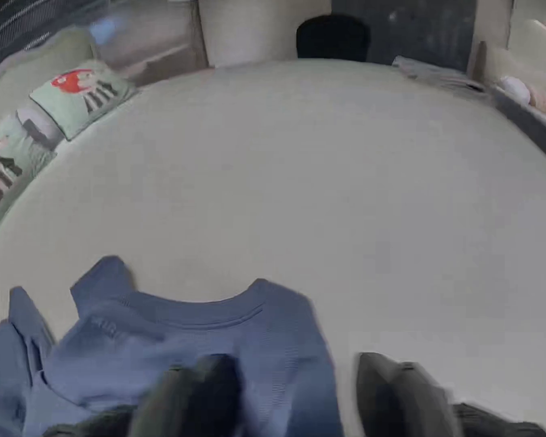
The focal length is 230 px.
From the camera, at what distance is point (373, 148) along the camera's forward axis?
0.764 ft

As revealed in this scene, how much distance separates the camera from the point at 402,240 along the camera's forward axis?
0.471ft

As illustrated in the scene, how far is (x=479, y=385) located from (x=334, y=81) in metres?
0.573

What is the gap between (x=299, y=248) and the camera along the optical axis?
5.90 inches

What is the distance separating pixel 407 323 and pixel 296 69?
705 millimetres

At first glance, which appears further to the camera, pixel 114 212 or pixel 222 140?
pixel 222 140

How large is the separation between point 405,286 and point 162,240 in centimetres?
18.0

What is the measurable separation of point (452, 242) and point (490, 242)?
0.044 metres

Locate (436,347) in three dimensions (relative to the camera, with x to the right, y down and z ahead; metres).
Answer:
(0.090, 0.068, 0.090)

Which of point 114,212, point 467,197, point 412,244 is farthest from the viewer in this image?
point 114,212

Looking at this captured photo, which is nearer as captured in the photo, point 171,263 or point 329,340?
point 329,340

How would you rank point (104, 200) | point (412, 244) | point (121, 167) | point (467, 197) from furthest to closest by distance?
point (121, 167) → point (104, 200) → point (467, 197) → point (412, 244)

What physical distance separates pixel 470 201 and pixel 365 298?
157mm

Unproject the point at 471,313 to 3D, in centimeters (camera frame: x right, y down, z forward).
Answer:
(12.4, 5.5, 9.8)

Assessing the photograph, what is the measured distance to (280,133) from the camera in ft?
0.897

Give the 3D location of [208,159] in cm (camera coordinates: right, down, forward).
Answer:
(-7.3, -6.8, 25.1)

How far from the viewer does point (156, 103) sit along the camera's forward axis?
547 mm

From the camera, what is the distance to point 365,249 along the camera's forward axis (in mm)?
142

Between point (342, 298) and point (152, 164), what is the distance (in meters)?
0.274

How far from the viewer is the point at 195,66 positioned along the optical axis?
1.962 metres

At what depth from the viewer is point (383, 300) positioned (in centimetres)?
11.6

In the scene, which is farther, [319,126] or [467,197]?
[319,126]

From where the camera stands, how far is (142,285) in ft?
0.477
